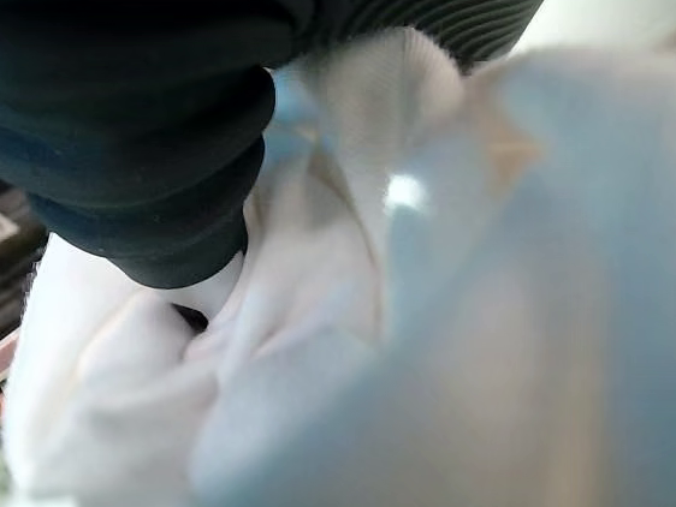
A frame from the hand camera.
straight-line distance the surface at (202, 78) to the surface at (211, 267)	37 mm.
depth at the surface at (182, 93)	66 mm.
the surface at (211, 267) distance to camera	82 mm.
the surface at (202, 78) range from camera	66 mm.
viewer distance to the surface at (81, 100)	57 mm.
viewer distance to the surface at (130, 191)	72 mm.
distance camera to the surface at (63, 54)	52 mm.
